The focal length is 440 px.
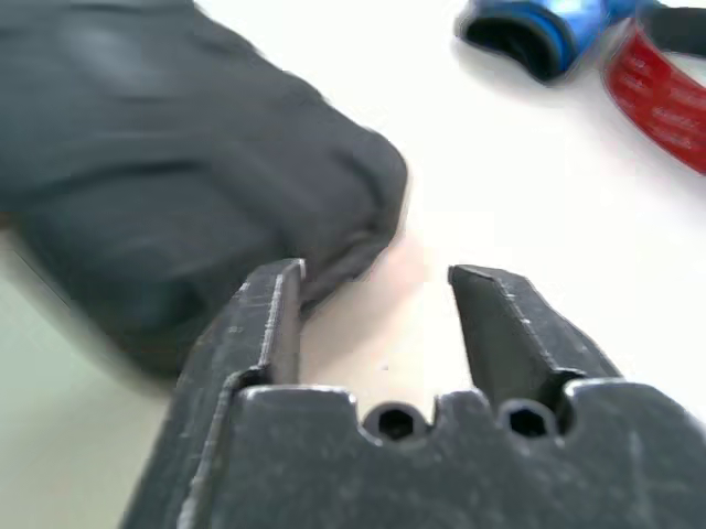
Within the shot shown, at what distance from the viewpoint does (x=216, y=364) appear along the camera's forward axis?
6.4cm

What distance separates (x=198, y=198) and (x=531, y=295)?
11.2 cm

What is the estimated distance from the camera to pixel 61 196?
0.449ft

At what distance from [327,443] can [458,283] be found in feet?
0.221

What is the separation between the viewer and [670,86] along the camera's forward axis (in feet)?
1.042

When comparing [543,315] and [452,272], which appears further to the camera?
[452,272]

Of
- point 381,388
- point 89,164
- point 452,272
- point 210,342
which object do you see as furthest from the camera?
point 381,388

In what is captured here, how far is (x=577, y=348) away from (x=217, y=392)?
54 millimetres

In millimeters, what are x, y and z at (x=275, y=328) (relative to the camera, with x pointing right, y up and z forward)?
(-12, -11, 70)

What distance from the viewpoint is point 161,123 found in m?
0.159

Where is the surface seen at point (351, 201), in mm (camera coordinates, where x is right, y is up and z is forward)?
(1, 24, 170)

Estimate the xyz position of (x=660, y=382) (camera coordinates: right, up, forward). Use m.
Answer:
(0.145, -0.057, 0.203)

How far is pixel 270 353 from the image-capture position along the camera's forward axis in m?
0.065

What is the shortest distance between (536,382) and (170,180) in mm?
130

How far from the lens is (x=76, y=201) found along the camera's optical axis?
0.450 feet

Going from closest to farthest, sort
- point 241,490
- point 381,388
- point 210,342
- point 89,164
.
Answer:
point 241,490 < point 210,342 < point 89,164 < point 381,388

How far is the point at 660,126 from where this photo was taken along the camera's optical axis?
326 mm

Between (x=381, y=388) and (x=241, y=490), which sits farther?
(x=381, y=388)

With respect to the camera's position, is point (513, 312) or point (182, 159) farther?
point (182, 159)

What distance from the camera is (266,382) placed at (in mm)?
64

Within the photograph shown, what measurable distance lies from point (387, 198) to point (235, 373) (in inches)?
5.05

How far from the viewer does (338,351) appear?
0.617 ft

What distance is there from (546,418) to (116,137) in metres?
0.155
